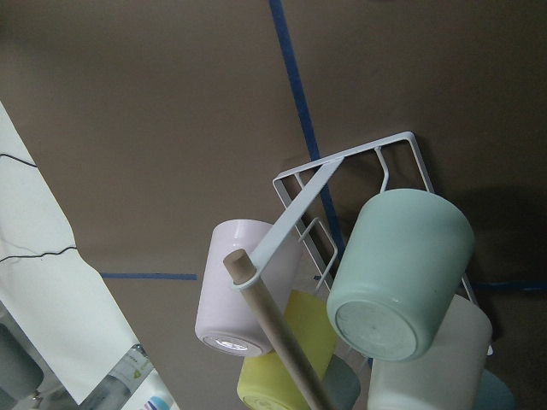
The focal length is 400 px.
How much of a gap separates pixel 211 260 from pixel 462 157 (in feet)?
0.68

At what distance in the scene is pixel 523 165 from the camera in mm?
289

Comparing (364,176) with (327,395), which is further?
(364,176)

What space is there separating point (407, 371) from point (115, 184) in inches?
15.57

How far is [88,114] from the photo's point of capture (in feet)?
1.48

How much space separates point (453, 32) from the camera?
26.7cm

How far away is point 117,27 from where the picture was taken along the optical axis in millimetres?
377

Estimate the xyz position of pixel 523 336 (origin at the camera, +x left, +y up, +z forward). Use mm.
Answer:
(-226, -117, 358)

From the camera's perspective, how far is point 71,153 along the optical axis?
0.50m

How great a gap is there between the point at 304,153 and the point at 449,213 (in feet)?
0.51

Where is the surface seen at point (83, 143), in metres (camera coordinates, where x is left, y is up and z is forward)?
(0.230, 0.077, 0.479)

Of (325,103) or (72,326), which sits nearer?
(325,103)

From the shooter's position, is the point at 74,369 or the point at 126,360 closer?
the point at 126,360

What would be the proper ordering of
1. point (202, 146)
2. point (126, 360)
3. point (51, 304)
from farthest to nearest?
point (51, 304), point (126, 360), point (202, 146)

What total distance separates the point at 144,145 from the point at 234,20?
0.18m

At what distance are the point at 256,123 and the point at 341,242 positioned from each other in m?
0.14

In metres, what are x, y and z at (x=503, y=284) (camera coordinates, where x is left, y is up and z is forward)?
(-0.198, -0.066, 0.341)

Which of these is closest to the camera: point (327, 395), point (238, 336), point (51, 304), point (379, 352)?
point (379, 352)

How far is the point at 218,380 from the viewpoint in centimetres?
62.3

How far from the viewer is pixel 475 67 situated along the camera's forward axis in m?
0.27

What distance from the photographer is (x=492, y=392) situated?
28.0 centimetres

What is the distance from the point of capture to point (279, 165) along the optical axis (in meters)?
0.38

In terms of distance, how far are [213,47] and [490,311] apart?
1.122 ft
